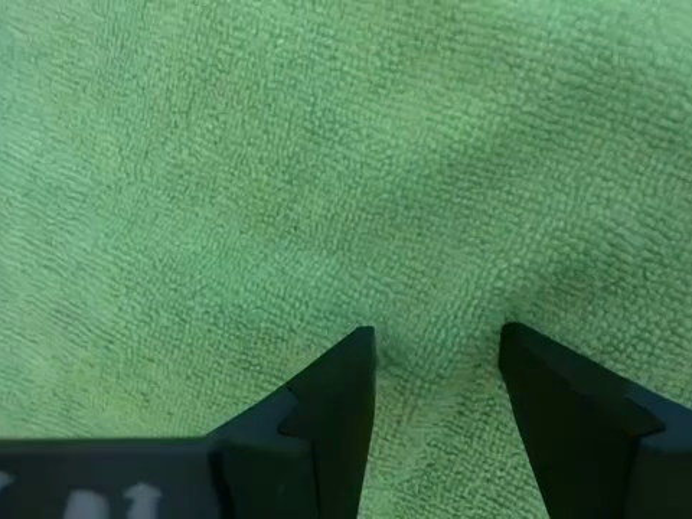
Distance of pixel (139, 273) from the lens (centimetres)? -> around 13.5 centimeters
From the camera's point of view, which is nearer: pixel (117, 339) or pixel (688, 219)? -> pixel (688, 219)
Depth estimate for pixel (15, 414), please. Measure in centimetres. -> around 16.1 centimeters
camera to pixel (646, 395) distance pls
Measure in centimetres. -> around 6.5 centimeters
